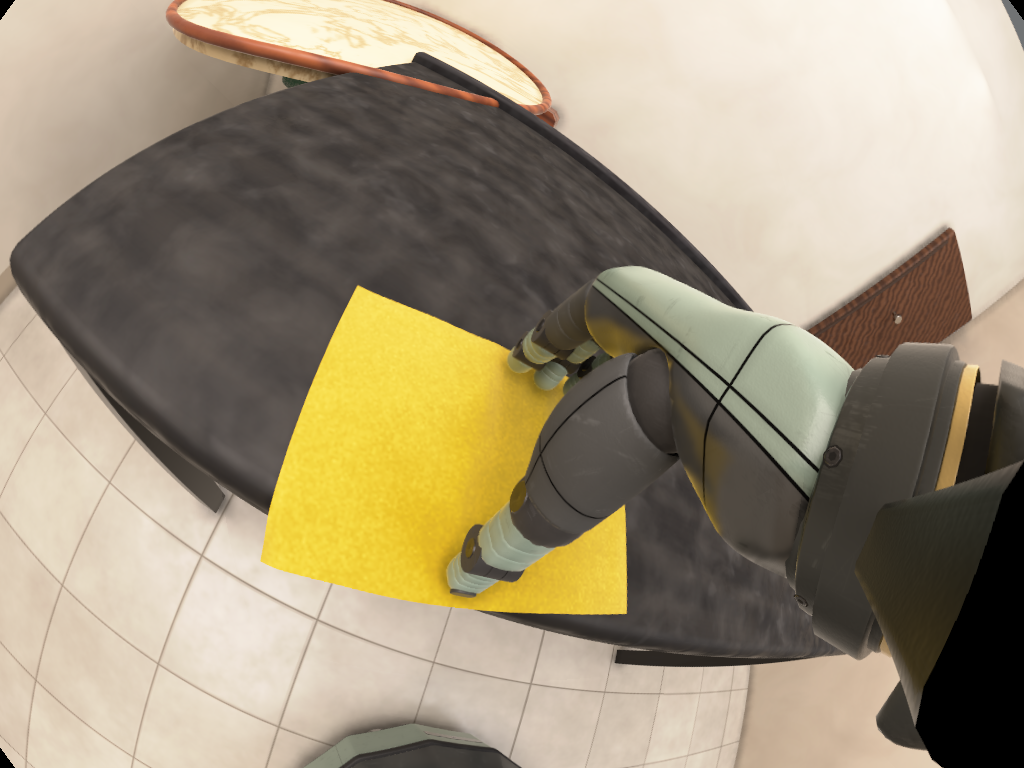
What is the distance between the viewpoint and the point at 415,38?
1.960 feet

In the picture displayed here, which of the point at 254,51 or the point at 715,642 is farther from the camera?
the point at 254,51

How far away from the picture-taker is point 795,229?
1.11 m

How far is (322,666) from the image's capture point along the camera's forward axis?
605 mm

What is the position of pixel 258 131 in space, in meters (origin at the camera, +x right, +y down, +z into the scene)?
(-0.226, -0.225, 0.231)

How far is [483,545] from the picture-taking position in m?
0.14

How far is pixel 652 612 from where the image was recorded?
0.23 meters

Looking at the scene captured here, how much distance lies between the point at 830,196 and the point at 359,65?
5.131ft

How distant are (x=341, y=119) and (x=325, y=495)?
14.37 inches

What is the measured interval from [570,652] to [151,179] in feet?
4.28

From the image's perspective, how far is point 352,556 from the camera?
0.15 metres

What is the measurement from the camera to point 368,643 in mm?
690

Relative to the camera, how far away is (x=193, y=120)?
2.751 feet

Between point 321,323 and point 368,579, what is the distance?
0.460ft

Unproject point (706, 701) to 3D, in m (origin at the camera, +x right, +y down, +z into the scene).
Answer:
(0.832, 1.359, 1.061)

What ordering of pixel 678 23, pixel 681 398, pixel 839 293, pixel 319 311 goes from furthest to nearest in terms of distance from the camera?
pixel 839 293, pixel 678 23, pixel 319 311, pixel 681 398

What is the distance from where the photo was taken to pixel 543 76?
0.99 m

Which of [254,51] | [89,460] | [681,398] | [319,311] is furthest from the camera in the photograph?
[89,460]

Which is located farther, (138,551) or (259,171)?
(138,551)

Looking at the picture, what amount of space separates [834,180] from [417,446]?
5.391 ft

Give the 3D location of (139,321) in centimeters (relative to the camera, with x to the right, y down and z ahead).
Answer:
(-19.9, -3.3, 13.1)

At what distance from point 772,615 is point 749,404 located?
439 mm
